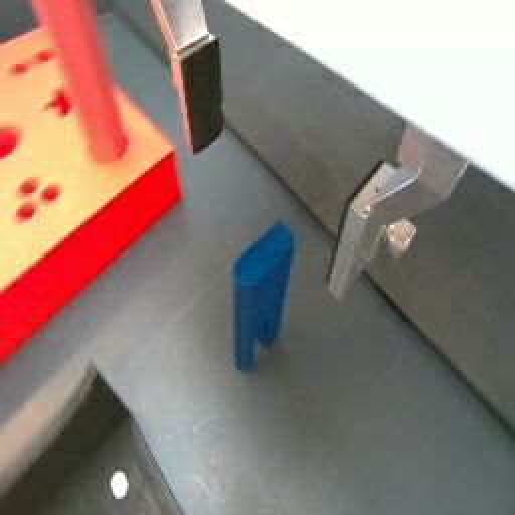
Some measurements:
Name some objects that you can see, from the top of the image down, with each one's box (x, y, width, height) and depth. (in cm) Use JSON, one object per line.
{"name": "red rod", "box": [32, 0, 95, 161], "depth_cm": 20.1}
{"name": "red block with holes", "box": [0, 30, 179, 332], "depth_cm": 24.2}
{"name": "blue plastic block", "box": [233, 221, 63, 149], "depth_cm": 16.8}

